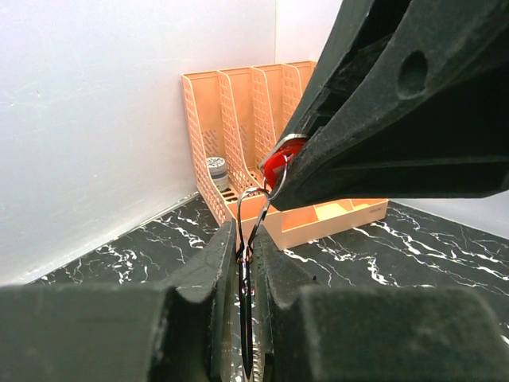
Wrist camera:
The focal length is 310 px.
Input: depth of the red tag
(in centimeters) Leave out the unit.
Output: 11.1
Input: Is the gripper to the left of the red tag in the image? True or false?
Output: true
